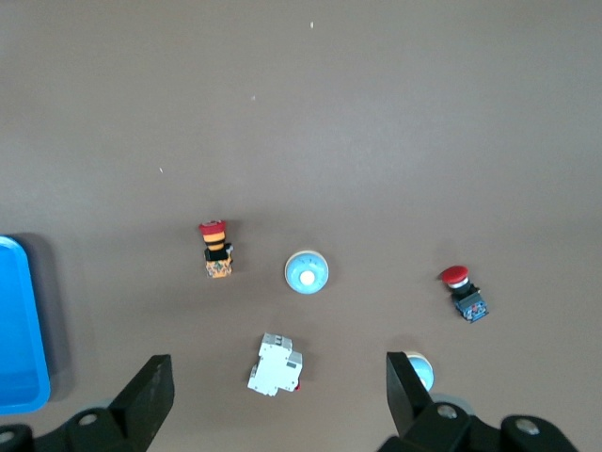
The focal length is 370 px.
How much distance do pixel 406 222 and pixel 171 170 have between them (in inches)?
13.76

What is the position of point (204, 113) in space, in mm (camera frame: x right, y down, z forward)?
(-139, -161, 512)

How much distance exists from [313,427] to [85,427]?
550 millimetres

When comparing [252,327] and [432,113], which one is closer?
[432,113]

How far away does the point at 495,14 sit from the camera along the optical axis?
49.7 centimetres

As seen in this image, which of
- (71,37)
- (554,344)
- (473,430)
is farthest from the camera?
(554,344)

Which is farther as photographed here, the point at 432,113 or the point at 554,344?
the point at 554,344

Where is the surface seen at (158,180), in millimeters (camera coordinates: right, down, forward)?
(-208, -68, 523)

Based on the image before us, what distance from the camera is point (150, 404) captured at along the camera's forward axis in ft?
0.42

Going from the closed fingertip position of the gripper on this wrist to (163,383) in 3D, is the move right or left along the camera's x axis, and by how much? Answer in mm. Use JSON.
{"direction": "left", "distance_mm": 43}

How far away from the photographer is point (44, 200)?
0.52 metres

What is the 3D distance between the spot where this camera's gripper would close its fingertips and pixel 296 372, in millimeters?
394

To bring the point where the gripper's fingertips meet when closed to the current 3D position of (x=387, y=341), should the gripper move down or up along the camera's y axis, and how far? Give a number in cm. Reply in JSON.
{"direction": "down", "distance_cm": 11.6}

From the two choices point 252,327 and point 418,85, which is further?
point 252,327

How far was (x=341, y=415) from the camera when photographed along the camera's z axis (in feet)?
1.88

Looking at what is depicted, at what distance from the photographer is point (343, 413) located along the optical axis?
574 mm

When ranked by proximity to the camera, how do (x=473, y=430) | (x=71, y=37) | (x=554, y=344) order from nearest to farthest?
(x=473, y=430) → (x=71, y=37) → (x=554, y=344)

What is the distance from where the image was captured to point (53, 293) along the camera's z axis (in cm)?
54.2

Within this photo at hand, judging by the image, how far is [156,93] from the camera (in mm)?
508

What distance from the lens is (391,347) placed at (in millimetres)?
560

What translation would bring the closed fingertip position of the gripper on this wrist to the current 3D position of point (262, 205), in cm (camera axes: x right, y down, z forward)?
(-4.7, -9.1, 36.6)

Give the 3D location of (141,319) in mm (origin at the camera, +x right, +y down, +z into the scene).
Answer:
(-245, 140, 549)

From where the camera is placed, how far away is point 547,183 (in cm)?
52.8

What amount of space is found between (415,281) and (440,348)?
0.384 ft

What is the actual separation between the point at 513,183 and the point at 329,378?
0.40 m

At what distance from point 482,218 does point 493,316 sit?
0.504 feet

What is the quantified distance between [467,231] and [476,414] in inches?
11.73
